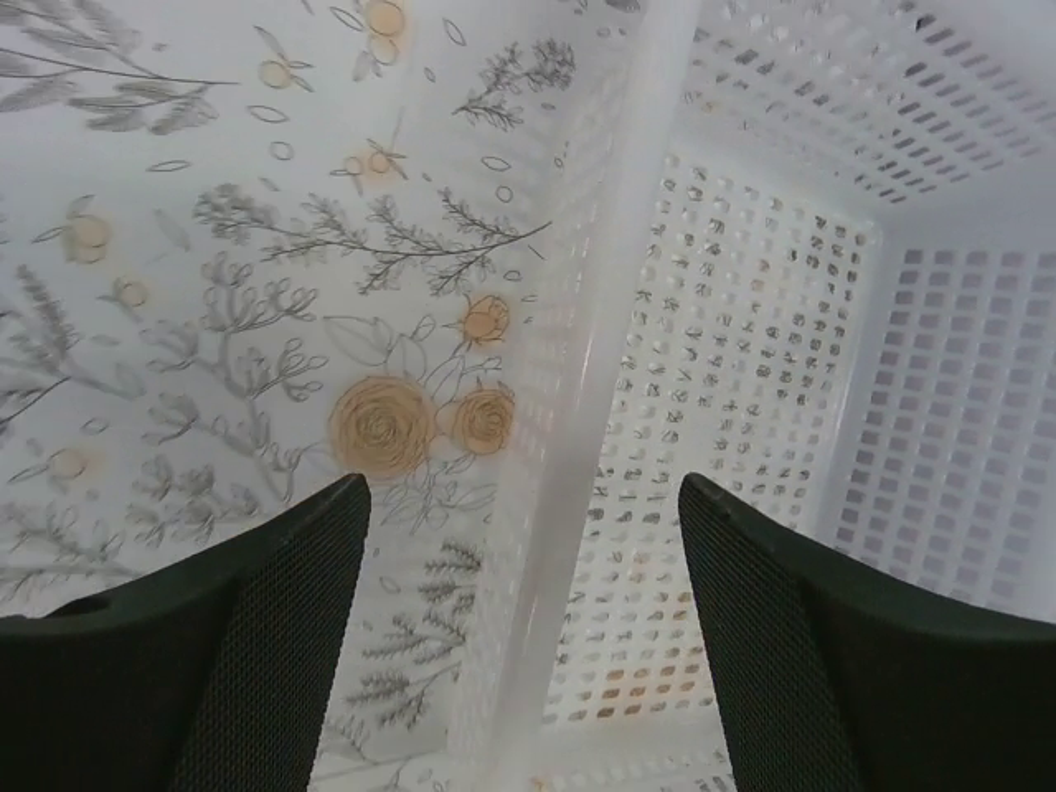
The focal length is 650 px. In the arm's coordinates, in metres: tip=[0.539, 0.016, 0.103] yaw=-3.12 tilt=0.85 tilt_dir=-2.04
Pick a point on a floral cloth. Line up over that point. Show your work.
Floral cloth: at (273, 215)
Going straight down, the gripper lands at: (522, 486)
Offset right in the image: about -0.040 m
Offset up in the image: about 0.069 m
Image right, in the arm's axes = (cos(yaw), sin(yaw)) = (cos(-3.12), sin(-3.12)) = (-1.000, -0.022)
Image up, in the arm's axes = (-sin(yaw), cos(yaw)) = (0.022, -1.000)
Move = offset right * image right + offset up * image up = -0.040 * (-1.000, -0.022) + 0.069 * (0.022, -1.000) = (0.042, -0.068) m
Target = tip + move = (0.539, 0.016) + (0.042, -0.068) = (0.581, -0.052) m
Length of the move = sqrt(0.042^2 + (-0.068)^2) = 0.080 m
Lined up before the move (within 0.02 m)? 0.080 >= 0.02, so no
